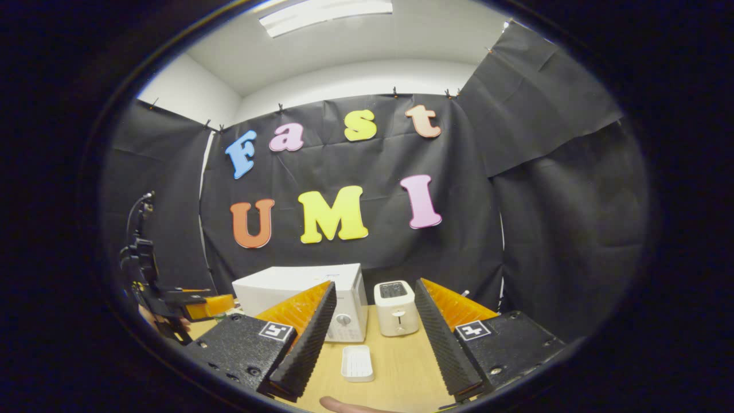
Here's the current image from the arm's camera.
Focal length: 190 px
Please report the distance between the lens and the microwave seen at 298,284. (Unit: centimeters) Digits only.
49
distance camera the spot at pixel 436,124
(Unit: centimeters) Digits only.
98
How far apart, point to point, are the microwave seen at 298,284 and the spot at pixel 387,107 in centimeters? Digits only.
119
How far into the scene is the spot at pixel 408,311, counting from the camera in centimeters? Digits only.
47
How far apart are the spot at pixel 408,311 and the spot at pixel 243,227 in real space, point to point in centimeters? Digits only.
98
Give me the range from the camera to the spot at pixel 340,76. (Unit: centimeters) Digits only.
132
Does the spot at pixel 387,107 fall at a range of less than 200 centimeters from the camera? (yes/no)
Yes
